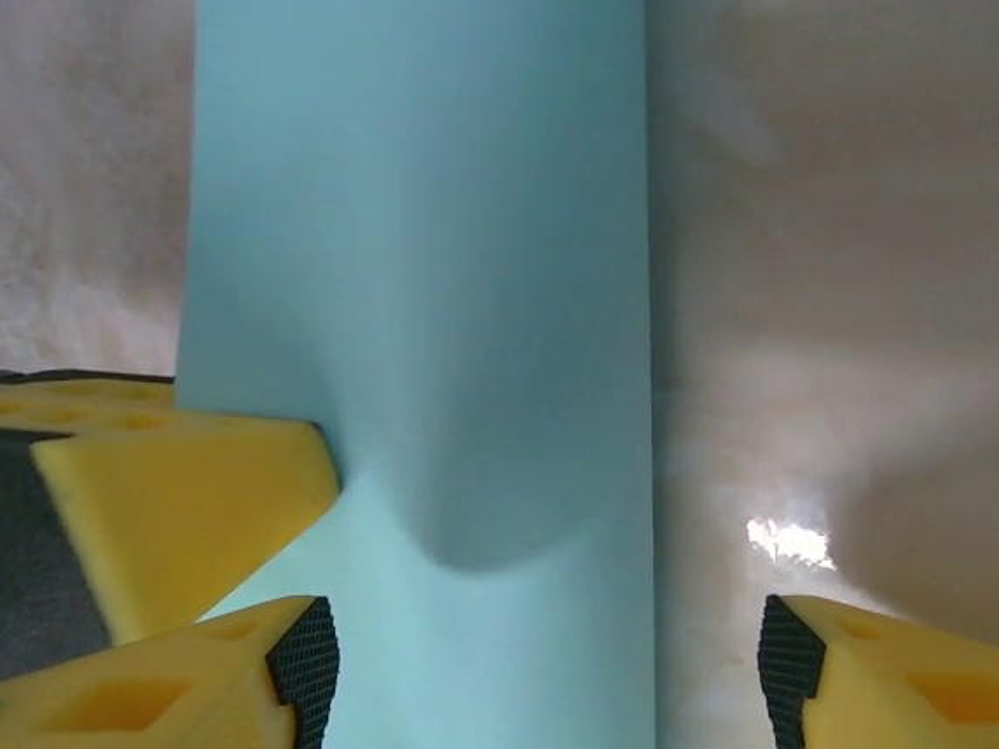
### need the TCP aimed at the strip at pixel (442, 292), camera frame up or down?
Move up in the image.

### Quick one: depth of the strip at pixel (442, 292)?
10.7 cm.

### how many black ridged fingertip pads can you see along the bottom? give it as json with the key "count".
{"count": 2}

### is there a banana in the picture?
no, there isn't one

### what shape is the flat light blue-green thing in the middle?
a long rectangular strip

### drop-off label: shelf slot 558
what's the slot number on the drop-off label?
the drop-off label says slot 558.

